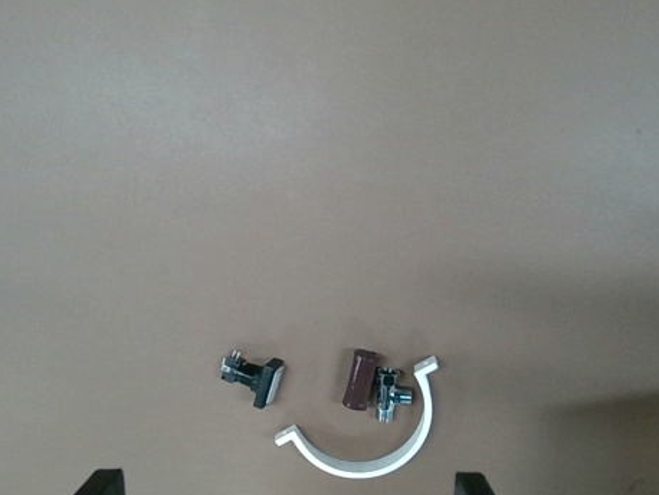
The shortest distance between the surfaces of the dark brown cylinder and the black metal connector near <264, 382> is 7.0 cm.
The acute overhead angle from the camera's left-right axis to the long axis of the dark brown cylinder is 75°.
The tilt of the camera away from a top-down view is 7°.
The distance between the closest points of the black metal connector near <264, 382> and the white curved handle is 3.9 cm.
